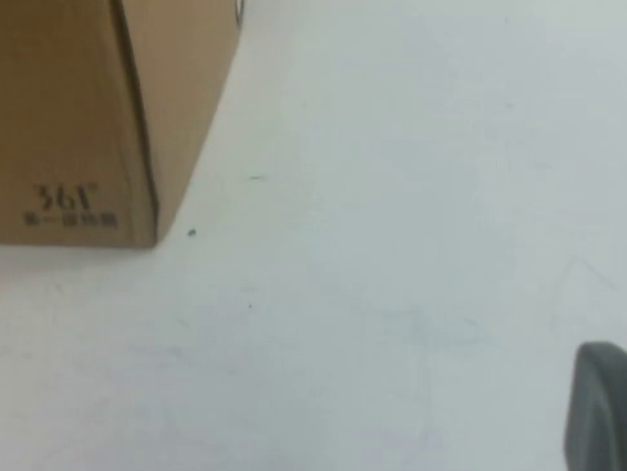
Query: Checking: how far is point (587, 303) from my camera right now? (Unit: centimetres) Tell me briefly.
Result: Seen from the camera, point (587, 303) lies at a depth of 29.6 cm.
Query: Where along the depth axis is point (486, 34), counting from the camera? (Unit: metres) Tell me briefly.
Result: Point (486, 34) has a depth from the camera of 0.471 m.
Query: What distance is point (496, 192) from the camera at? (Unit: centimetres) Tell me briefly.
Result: The depth of point (496, 192) is 35.0 cm.
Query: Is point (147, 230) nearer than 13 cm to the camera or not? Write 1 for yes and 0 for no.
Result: 0
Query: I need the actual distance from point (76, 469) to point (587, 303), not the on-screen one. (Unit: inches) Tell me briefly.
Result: A straight line from point (76, 469) to point (587, 303) would be 7.6 in long.
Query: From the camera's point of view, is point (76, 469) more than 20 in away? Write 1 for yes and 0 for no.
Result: 0
